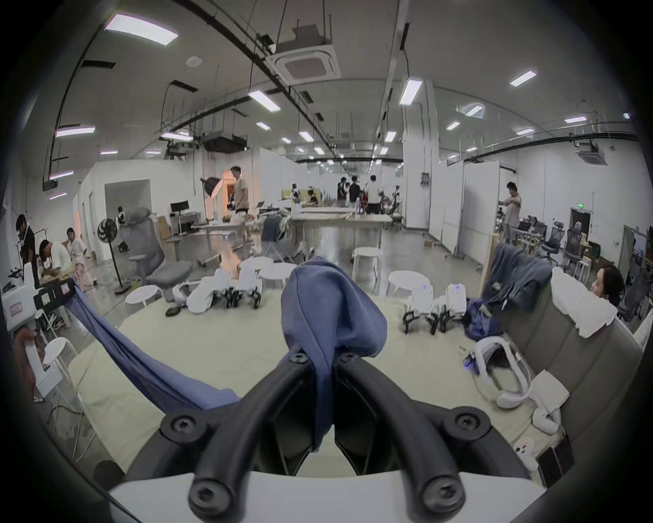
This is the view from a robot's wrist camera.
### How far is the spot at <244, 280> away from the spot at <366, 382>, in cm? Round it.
101 centimeters

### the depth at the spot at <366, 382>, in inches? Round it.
3 inches

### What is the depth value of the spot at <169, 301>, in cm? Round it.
93 centimeters

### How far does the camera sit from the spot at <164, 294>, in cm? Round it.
99 centimeters

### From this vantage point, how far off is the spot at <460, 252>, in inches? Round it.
128 inches

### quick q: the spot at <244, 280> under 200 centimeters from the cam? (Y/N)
Y

